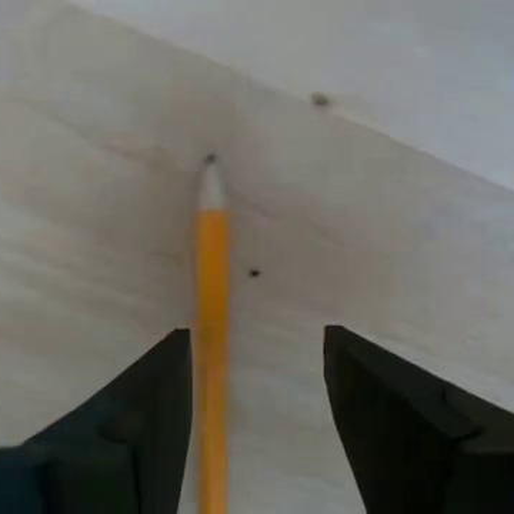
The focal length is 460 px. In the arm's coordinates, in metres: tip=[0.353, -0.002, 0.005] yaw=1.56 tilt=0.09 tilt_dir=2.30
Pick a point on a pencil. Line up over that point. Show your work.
Pencil: at (212, 326)
Spot straight below the gripper: (246, 319)
Gap right in the image ≈ -0.009 m
Gap up in the image ≈ -0.001 m
Image right, in the arm's axes = (cos(yaw), sin(yaw)) = (cos(1.56), sin(1.56)) = (0.011, 1.000)
Image up, in the arm's axes = (-sin(yaw), cos(yaw)) = (-1.000, 0.011)
Move = gap right × image right + gap up × image up = -0.009 × (0.011, 1.000) + (-0.001) × (-1.000, 0.011) = (0.001, -0.009) m
New position = tip + move = (0.353, -0.002) + (0.001, -0.009) = (0.354, -0.011) m
Distance to move = √(0.001² + (-0.009)²) = 0.009 m
Lined up already (within 0.02 m)? 0.009 < 0.02, so yes
